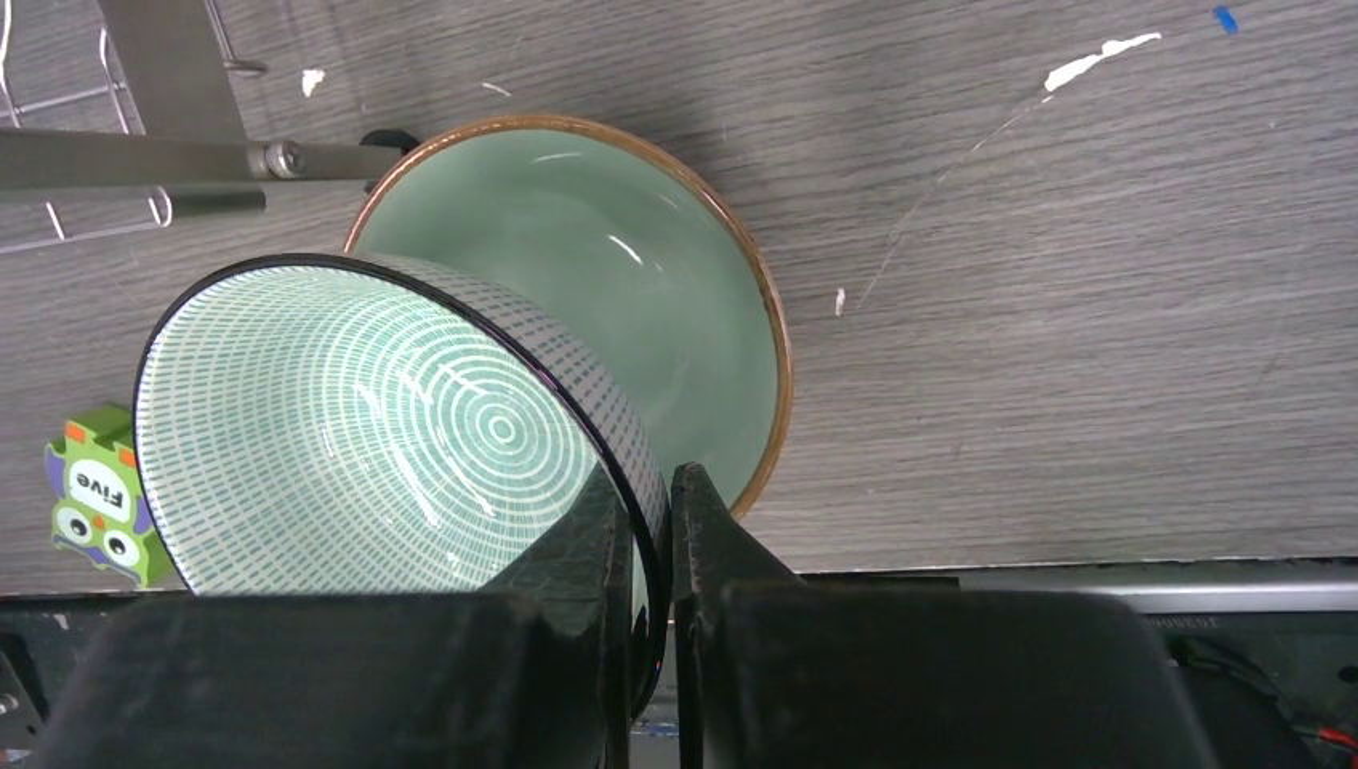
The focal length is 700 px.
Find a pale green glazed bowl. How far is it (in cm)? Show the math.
Location: (535, 201)
Edge pixels: (427, 144), (790, 402)
Apparent size = √((790 − 427)² + (402 − 144)²) = 445 px
True size ≈ 10.2 cm
Depth = focal length × true size / apparent size = 700 × 10.2 / 445 = 16.0 cm
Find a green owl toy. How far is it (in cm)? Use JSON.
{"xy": [101, 516], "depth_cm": 28.5}
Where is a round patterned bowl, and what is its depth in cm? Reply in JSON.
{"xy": [383, 420], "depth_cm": 16.0}
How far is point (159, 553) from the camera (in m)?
0.293
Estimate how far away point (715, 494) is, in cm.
12.0
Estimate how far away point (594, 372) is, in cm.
11.2
